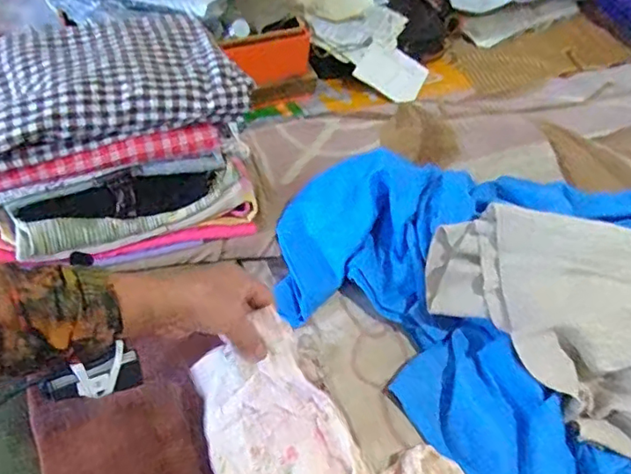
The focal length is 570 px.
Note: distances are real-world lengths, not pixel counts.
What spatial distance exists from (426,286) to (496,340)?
0.097 meters

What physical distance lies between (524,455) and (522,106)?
690mm

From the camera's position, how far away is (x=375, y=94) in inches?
42.07

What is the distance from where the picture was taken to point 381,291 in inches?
27.84

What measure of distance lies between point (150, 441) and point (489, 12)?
43.58 inches

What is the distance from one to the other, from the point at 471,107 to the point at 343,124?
24.1 centimetres

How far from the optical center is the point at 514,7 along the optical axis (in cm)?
125.5

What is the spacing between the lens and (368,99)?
3.496 ft

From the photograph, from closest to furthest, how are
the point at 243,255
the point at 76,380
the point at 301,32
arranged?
the point at 76,380
the point at 243,255
the point at 301,32

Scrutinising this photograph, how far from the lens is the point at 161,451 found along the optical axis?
1.820ft

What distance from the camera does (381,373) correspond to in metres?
0.659

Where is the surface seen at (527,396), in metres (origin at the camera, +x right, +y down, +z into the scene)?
(0.212, 0.161, 0.575)

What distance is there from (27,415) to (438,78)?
0.902m

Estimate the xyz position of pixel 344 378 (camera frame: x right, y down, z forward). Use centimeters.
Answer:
(3.3, 16.2, 64.5)

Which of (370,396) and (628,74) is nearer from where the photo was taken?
(370,396)

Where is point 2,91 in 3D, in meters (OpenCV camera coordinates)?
(-0.357, -0.166, 0.634)

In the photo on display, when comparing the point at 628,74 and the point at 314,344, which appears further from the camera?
the point at 628,74

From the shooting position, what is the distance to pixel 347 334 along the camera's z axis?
27.08 inches

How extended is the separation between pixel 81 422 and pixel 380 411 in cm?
32.3

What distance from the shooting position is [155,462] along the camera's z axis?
54.6 centimetres

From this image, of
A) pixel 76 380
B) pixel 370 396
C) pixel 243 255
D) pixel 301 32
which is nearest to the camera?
pixel 76 380

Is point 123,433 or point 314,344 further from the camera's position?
point 314,344

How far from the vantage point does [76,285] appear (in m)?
0.405
